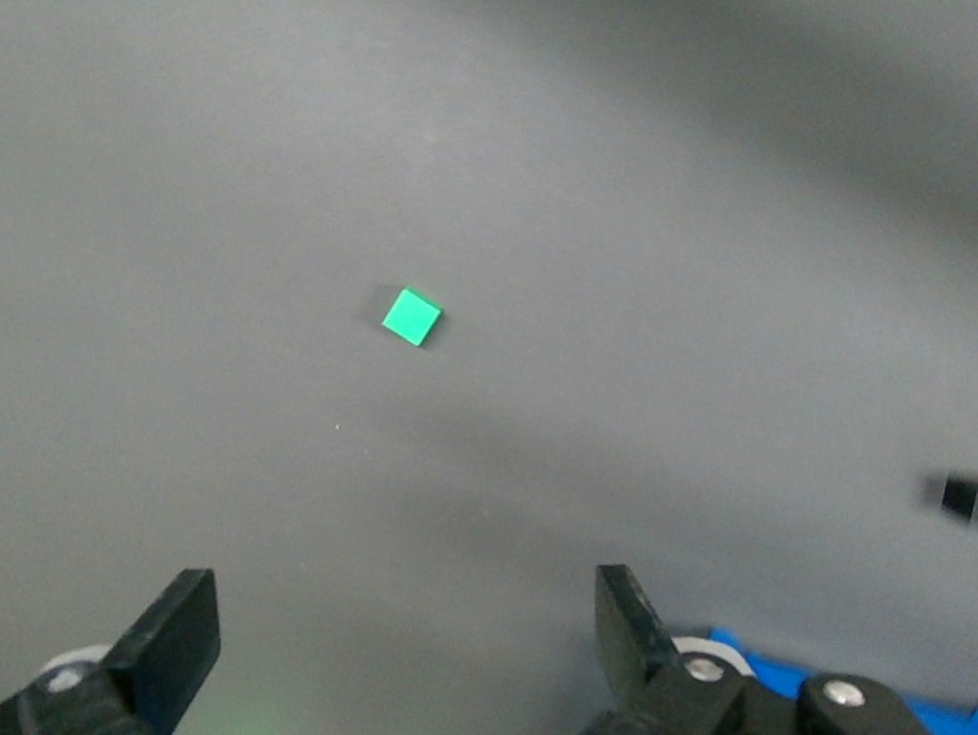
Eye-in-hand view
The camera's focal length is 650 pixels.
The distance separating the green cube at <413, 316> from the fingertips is 41 cm.
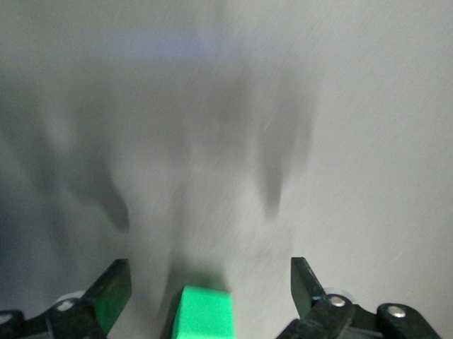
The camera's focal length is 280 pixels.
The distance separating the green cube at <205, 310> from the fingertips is 3 cm.
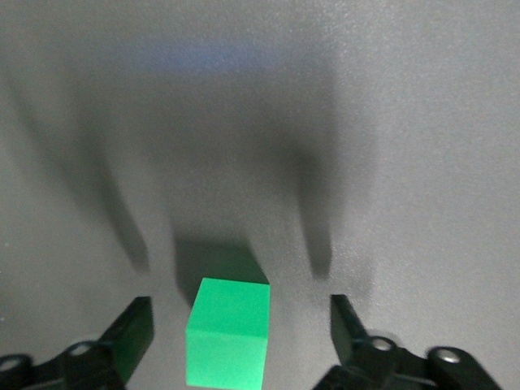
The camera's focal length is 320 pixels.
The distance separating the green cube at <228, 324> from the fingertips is 3 cm.
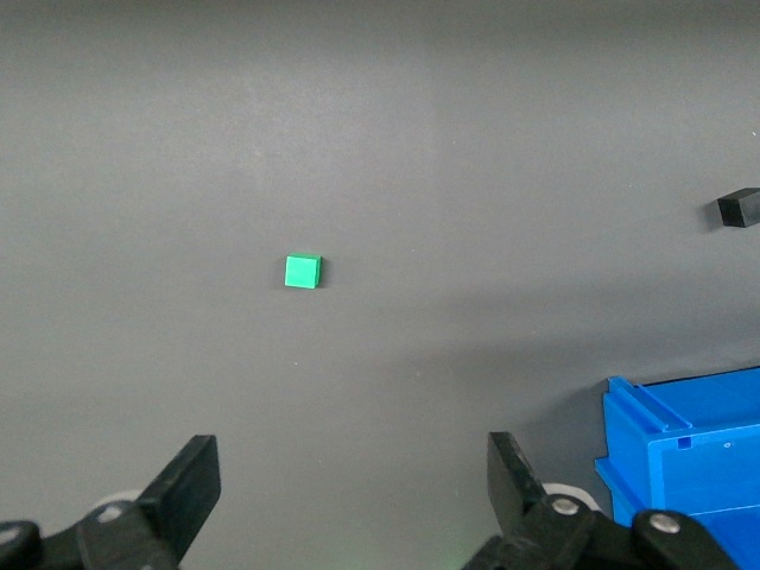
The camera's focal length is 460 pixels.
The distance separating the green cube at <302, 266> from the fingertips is 42 cm.
